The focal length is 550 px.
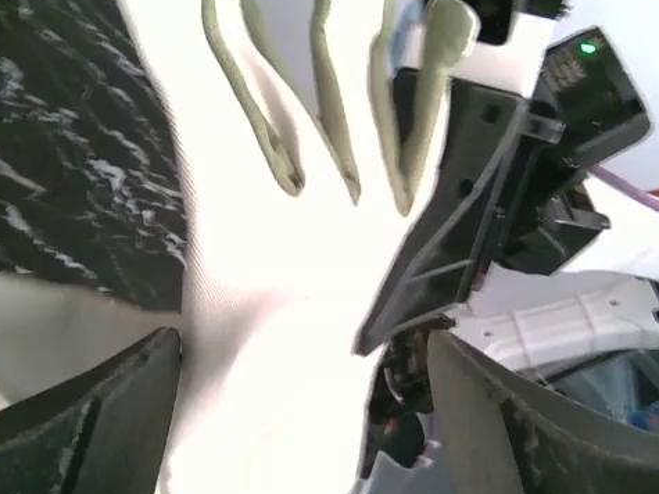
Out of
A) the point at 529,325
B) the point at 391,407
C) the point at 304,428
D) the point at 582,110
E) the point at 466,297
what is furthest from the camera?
the point at 391,407

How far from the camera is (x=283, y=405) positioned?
0.598 feet

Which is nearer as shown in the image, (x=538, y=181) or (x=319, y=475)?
(x=319, y=475)

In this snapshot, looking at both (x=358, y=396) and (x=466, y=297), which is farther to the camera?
(x=466, y=297)

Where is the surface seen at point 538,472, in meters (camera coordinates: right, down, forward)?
(0.031, 0.033, 0.079)

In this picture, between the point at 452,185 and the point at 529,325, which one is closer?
the point at 452,185

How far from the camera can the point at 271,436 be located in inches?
7.16

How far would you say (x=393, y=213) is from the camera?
21.3 centimetres

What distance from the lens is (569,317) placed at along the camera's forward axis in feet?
1.749

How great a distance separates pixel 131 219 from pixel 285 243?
452 mm

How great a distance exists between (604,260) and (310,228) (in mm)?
308

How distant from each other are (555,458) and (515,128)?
0.600 ft

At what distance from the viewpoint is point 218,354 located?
15.2 centimetres

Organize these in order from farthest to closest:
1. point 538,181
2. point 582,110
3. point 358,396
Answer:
point 538,181, point 582,110, point 358,396

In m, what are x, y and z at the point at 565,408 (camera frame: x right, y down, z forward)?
(0.039, 0.027, 0.090)

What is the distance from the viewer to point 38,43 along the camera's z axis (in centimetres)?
61.8

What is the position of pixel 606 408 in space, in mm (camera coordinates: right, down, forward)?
(521, 304, 1025)

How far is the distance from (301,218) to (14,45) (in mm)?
585

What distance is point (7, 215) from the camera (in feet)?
1.587

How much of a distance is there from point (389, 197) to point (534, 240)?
0.171 m

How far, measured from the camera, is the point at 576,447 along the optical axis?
0.230 ft

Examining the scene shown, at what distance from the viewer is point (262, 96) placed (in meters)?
0.147

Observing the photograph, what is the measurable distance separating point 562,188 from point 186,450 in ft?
0.883
